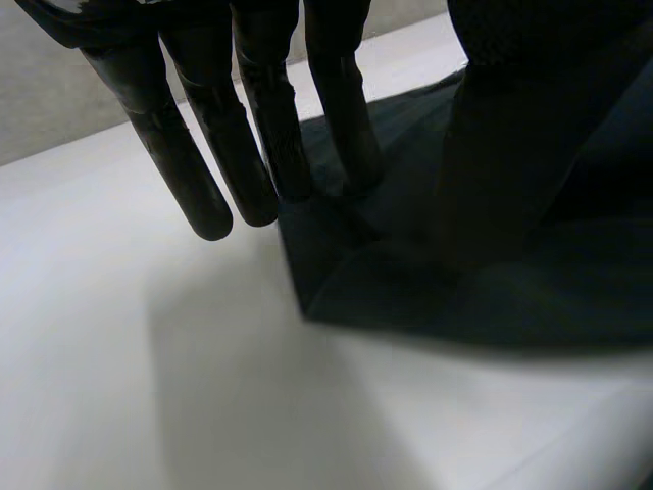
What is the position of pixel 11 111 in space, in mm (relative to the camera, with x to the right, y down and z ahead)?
(-360, -156, 453)

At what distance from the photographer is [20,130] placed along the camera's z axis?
464mm

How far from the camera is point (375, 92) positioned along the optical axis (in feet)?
1.19

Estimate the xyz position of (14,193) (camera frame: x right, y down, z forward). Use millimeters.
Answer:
(-280, -49, 355)

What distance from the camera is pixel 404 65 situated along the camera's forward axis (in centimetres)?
41.5

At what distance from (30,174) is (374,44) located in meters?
0.44

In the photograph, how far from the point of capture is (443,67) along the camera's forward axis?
0.38m

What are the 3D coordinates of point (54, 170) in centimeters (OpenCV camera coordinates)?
(-26.5, -7.5, 38.5)

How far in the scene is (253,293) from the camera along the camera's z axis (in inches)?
6.43

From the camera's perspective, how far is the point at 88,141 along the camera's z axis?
0.45 m

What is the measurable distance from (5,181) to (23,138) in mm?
106

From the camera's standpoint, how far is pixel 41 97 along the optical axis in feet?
1.50

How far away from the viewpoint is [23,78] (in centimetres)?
44.3

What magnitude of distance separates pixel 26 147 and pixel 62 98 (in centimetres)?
7.5

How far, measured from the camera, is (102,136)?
45.6 cm

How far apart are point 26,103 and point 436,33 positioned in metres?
0.50

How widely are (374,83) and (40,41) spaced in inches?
14.50
